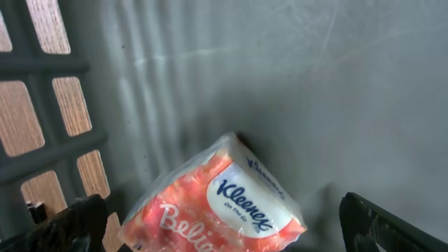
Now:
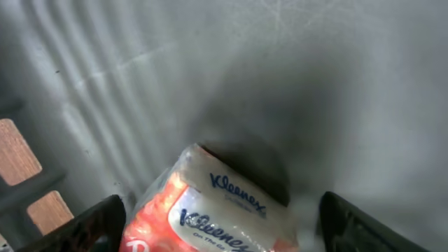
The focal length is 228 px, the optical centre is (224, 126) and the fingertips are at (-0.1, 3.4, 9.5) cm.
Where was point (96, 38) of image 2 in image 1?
[169, 27]
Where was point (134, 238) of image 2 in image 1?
[166, 202]
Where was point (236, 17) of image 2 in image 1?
[292, 39]
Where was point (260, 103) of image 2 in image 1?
[294, 108]
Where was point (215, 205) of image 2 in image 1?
[252, 180]
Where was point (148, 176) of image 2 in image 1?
[179, 157]
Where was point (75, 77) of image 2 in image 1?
[137, 55]
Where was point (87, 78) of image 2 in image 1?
[149, 58]
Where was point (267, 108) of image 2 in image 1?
[299, 114]
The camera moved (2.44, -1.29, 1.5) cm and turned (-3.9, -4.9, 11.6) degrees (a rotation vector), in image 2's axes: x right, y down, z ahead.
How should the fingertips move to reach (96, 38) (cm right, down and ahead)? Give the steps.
Match in image 1: (169, 27)
Lens distortion: small
With the camera's turn undone = (169, 27) rotated by (3.9, 4.9, -11.6) degrees = (167, 22)
Shift in x = 167 − 96 = 71 px
Pixels from centre = 167 − 224 = -57 px
Depth = (focal length × move right − pixels from centre × move ahead) ÷ shift = (228 × 2.44 − (-57) × 1.5) ÷ 71 = (556.32 − (-85.5)) ÷ 71 = 641.82 ÷ 71 = 9.0 cm
Right of the camera = (x − centre x) × depth ÷ focal length = (96 − 224) × 9.0 ÷ 228 = -5.1 cm
Down from the camera = (y − centre y) × depth ÷ focal length = (38 − 126) × 9.0 ÷ 228 = -3.5 cm
Offset = (right, down, depth) − fingertips = (-5.1, -3.5, 9.0) − (-0.1, 3.4, 9.5) = (-5.0, -6.9, -0.5) cm
Would the fingertips close on that exact spot? no
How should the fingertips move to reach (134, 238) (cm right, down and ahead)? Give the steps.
Match in image 1: (166, 202)
Lens distortion: small
With the camera's turn undone = (166, 202) rotated by (3.9, 4.9, -11.6) degrees = (201, 192)
Shift in x = 201 − 134 = 67 px
Pixels from centre = 201 − 224 = -23 px
Depth = (focal length × move right − pixels from centre × move ahead) ÷ shift = (228 × 2.44 − (-23) × 1.5) ÷ 67 = (556.32 − (-34.5)) ÷ 67 = 590.82 ÷ 67 = 8.8 cm
Right of the camera = (x − centre x) × depth ÷ focal length = (134 − 224) × 8.8 ÷ 228 = -3.5 cm
Down from the camera = (y − centre y) × depth ÷ focal length = (238 − 126) × 8.8 ÷ 228 = 4.3 cm
Offset = (right, down, depth) − fingertips = (-3.5, 4.3, 8.8) − (-0.1, 3.4, 9.5) = (-3.4, 0.9, -0.7) cm
Would the fingertips close on that exact spot? maybe
